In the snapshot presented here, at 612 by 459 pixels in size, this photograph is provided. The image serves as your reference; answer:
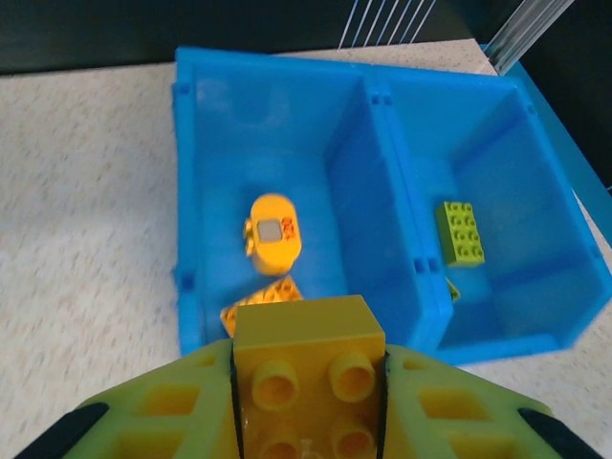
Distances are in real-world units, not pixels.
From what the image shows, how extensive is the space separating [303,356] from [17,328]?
28.8 centimetres

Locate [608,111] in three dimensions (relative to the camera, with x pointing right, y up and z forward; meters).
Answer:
(0.390, 0.152, 0.475)

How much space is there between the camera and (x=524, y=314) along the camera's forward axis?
1.098 feet

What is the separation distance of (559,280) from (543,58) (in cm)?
39.7

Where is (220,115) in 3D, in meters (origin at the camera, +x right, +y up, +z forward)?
(-0.072, 0.095, 0.312)

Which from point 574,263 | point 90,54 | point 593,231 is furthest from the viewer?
point 593,231

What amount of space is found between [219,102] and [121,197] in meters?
0.12

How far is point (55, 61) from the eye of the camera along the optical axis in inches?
13.99

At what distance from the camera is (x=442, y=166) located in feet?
1.38

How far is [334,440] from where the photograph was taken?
77mm

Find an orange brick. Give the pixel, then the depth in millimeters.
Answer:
[304, 339], 75 millimeters

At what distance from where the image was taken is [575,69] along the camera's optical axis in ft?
1.64

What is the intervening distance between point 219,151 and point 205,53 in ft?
0.34

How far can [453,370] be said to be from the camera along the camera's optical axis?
73mm

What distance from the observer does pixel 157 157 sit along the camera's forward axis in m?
0.35

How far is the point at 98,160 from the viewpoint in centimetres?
33.3

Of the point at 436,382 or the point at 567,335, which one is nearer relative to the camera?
the point at 436,382

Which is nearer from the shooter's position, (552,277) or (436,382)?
(436,382)
